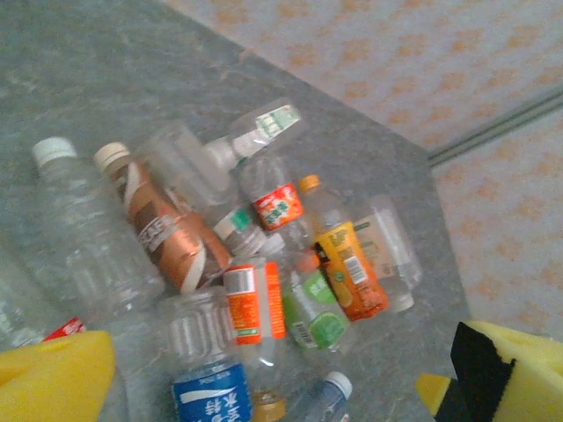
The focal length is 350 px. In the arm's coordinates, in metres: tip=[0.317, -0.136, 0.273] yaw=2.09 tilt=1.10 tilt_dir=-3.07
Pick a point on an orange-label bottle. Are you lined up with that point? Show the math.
Orange-label bottle: pixel (255, 303)
Spot straight below the gripper: (72, 374)
Gap right in the image ~ 0.133 m
Gap up in the image ~ 0.064 m
Image right, in the arm's axes = (cos(yaw), sin(yaw)) = (cos(2.09), sin(2.09)) = (-0.496, 0.868)
Image up, in the arm's axes = (-sin(yaw), cos(yaw)) = (-0.868, -0.496)
Move = gap right * image right + gap up * image up = 0.133 * (-0.496, 0.868) + 0.064 * (-0.868, -0.496) = (-0.122, 0.084) m
Goal = tip + move = (0.317, -0.136) + (-0.122, 0.084) = (0.195, -0.052) m
Length of the move = sqrt((-0.122)**2 + 0.084**2) = 0.148 m
Lined up (within 0.02 m)? 0.148 >= 0.02, so no
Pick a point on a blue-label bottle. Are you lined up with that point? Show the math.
Blue-label bottle: pixel (212, 395)
Spot straight below the gripper: (72, 374)
Gap right in the image ~ 0.093 m
Gap up in the image ~ -0.015 m
Image right, in the arm's axes = (cos(yaw), sin(yaw)) = (cos(2.09), sin(2.09)) = (-0.496, 0.868)
Image up, in the arm's axes = (-sin(yaw), cos(yaw)) = (-0.868, -0.496)
Move = gap right * image right + gap up * image up = 0.093 * (-0.496, 0.868) + (-0.015) * (-0.868, -0.496) = (-0.033, 0.088) m
Goal = tip + move = (0.317, -0.136) + (-0.033, 0.088) = (0.284, -0.048) m
Length of the move = sqrt((-0.033)**2 + 0.088**2) = 0.094 m
Lined up (within 0.02 m)? 0.094 >= 0.02, so no
